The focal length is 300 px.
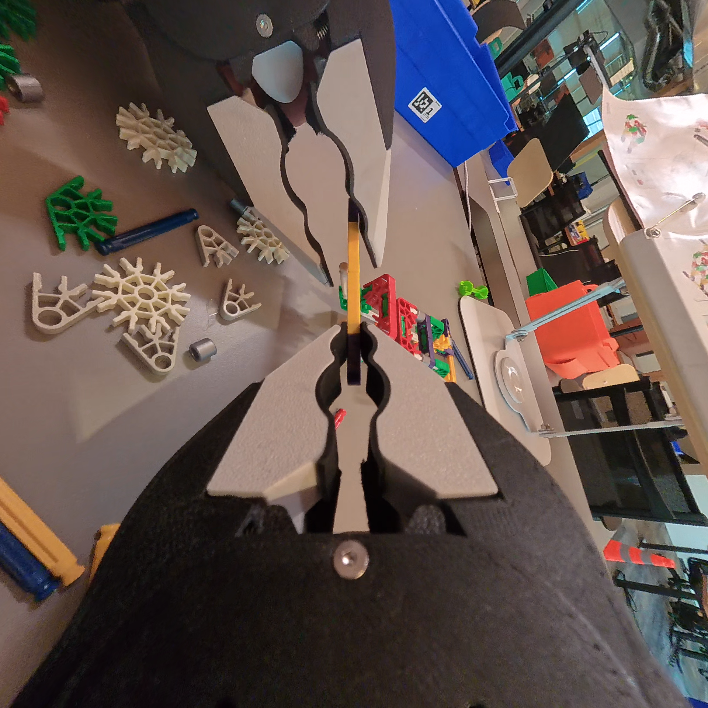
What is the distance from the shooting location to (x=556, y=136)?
1.64 meters

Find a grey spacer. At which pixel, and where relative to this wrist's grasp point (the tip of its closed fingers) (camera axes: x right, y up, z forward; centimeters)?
[203, 348], offset (-7.5, -1.2, -0.6)

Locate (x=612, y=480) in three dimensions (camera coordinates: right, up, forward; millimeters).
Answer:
(917, -449, 1053)

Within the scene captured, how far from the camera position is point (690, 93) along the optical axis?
4.68 metres

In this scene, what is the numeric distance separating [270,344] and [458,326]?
0.25 metres

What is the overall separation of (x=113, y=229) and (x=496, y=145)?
2.92 meters

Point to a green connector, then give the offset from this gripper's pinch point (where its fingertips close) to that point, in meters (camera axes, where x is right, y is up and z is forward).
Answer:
(78, 214), offset (-0.124, 0.048, -0.019)

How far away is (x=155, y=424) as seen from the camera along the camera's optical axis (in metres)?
0.13

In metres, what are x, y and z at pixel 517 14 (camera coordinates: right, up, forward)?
(1.215, 2.529, 2.211)

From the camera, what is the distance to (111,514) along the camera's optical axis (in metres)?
0.11

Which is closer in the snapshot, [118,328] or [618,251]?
[118,328]

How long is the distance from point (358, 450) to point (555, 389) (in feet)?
4.90

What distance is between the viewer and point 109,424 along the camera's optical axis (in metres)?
0.12

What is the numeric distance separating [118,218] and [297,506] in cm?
16.5

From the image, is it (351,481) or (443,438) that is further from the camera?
(351,481)

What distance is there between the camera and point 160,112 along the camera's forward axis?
172 mm

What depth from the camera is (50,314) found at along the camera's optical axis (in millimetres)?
119

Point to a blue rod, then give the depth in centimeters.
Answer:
(149,232), 15.0 centimeters

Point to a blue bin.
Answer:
(440, 76)

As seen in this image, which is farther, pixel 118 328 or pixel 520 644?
pixel 118 328

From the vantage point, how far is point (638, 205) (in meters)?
0.30
